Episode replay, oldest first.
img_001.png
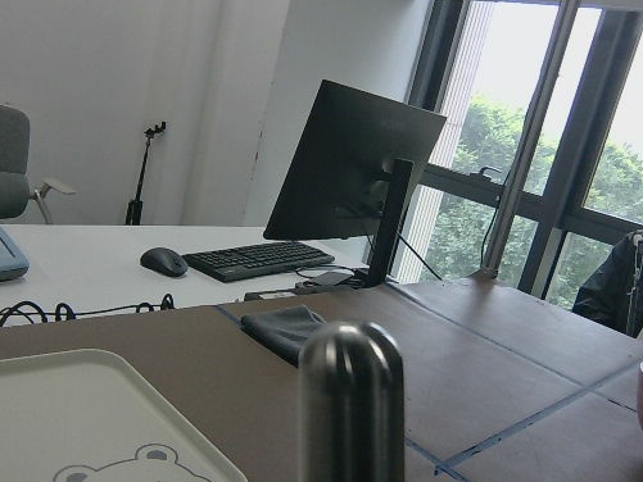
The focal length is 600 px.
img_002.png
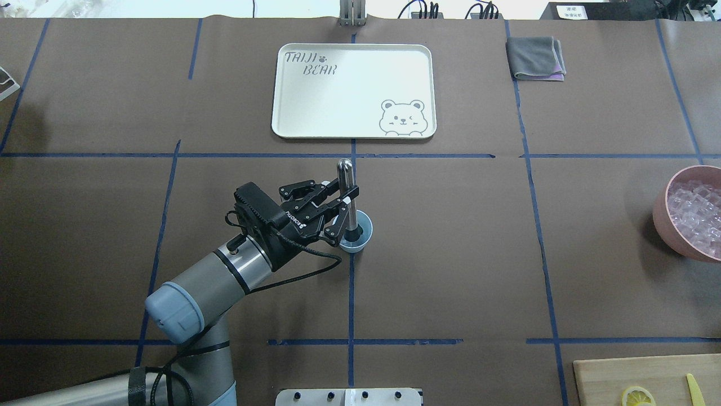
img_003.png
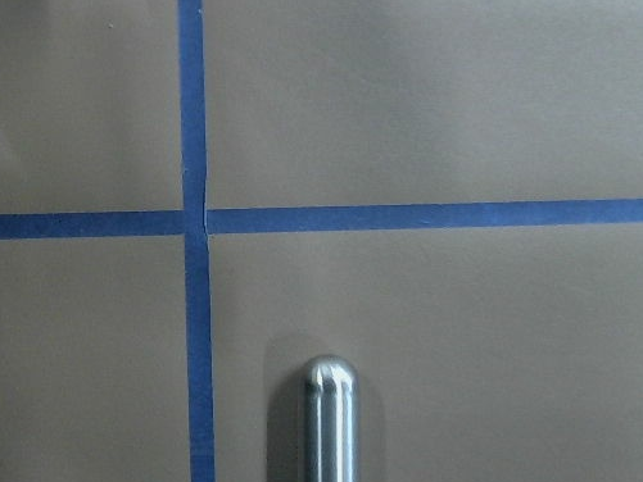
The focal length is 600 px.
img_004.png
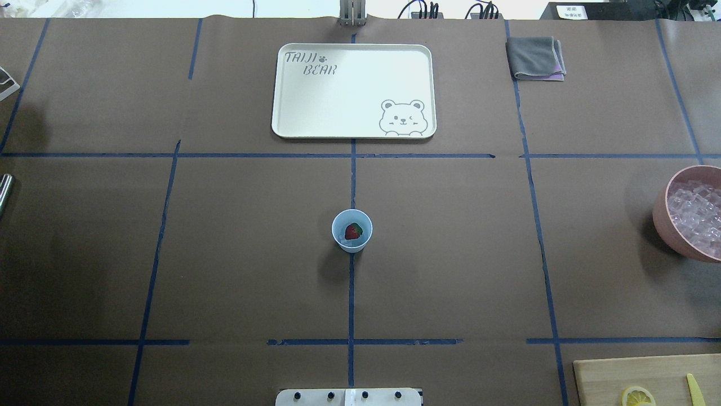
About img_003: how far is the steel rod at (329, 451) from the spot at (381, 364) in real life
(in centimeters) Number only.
4.0
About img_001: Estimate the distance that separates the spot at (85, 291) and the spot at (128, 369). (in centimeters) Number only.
49.5
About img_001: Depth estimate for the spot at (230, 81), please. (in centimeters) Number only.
253.7
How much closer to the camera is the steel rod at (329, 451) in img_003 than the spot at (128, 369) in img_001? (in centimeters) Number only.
36.9
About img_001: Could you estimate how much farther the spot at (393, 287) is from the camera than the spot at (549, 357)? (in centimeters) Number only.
16.6
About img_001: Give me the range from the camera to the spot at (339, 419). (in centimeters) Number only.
10.8
